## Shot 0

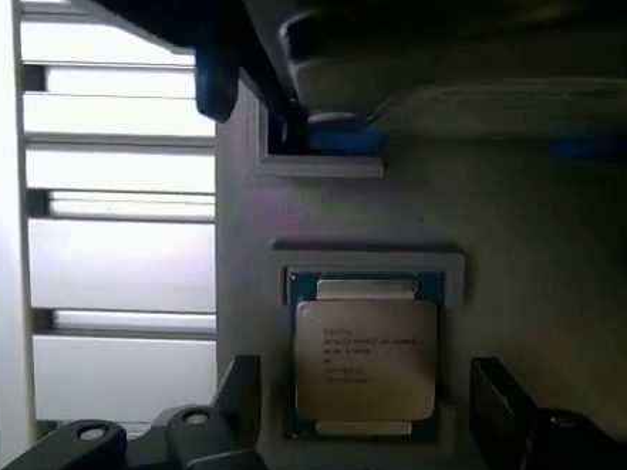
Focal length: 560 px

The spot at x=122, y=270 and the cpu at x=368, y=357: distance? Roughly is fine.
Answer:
8 cm
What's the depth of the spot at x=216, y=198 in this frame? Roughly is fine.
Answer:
17 cm
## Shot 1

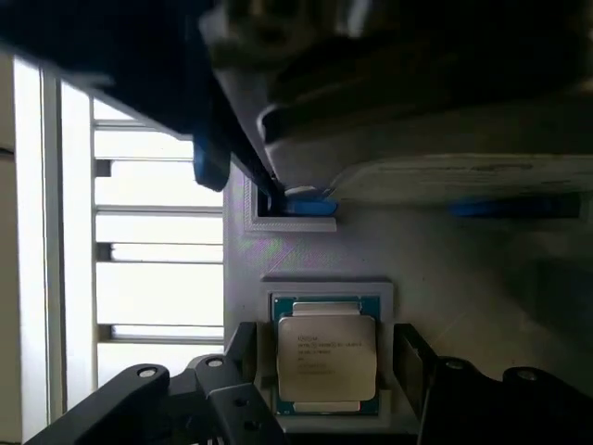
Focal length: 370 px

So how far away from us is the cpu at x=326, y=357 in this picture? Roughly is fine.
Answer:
15 cm
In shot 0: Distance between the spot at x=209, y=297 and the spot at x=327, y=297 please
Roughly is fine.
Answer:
4 cm
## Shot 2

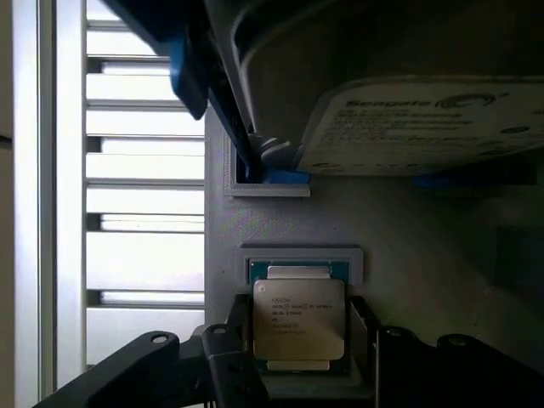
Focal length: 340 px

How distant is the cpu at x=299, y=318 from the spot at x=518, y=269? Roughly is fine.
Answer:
10 cm
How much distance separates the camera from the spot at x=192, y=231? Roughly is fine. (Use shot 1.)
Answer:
17 cm
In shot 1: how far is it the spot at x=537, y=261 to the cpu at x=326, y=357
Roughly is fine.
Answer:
11 cm
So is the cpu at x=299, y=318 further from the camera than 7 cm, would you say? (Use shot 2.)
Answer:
yes
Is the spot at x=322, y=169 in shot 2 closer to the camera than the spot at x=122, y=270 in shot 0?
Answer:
yes
